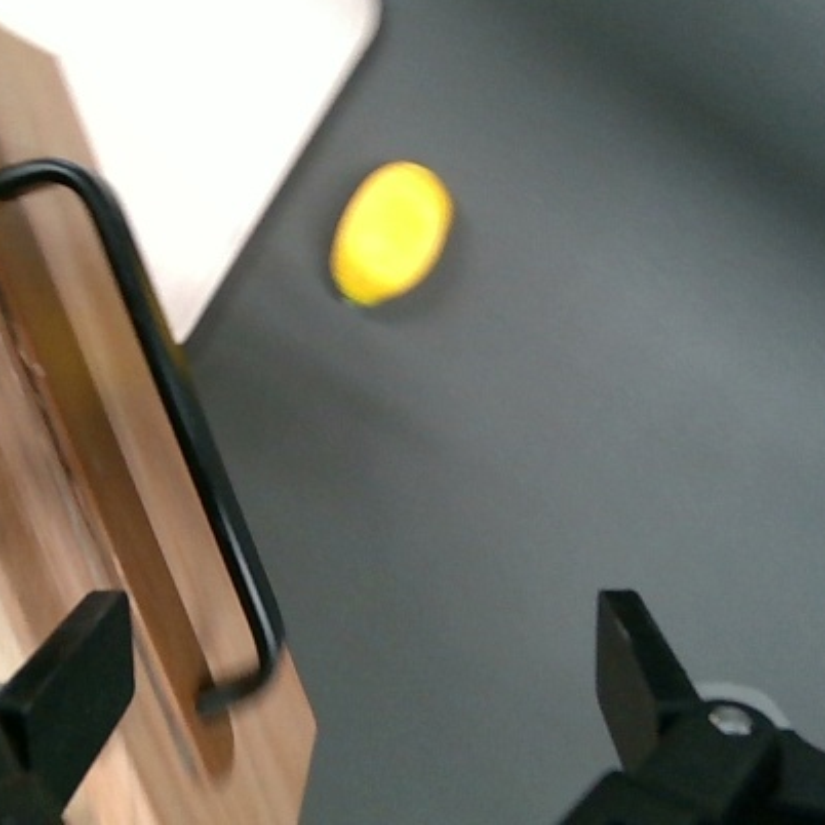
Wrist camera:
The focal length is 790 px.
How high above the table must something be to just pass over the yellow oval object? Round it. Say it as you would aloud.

four centimetres

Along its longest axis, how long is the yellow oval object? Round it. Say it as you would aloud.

eight centimetres

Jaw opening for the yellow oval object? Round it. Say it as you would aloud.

six centimetres

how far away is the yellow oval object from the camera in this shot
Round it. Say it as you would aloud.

forty-four centimetres

